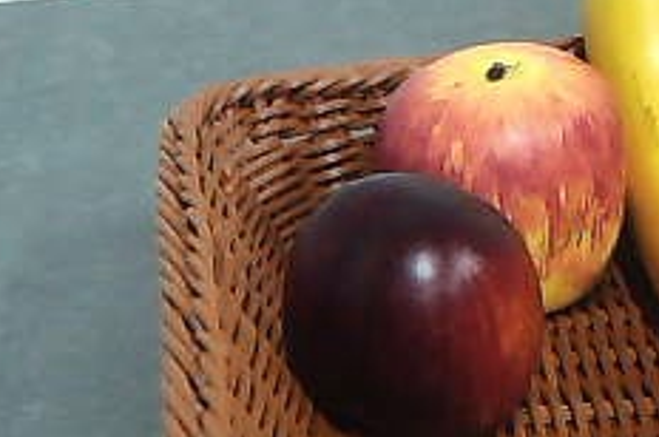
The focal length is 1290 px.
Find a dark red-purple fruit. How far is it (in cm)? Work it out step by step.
Pixel: (413, 302)
Edges: (285, 312), (541, 312)
Span in pixels = 541 − 285 = 256 px
Real span ≈ 6.1 cm
Distance from the camera = focal length × real span ÷ span in pixels = 1290 × 6.1 ÷ 256 = 30.7 cm
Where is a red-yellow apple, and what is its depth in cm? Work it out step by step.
Pixel: (515, 123)
Edges: (425, 65), (618, 229)
Span in pixels = √((618 − 425)² + (229 − 65)²) = 253 px
Real span ≈ 6.9 cm
Distance from the camera = focal length × real span ÷ span in pixels = 1290 × 6.9 ÷ 253 = 35.2 cm
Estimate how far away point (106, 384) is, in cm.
37.3
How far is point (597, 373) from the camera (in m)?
0.343
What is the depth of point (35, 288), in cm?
42.4
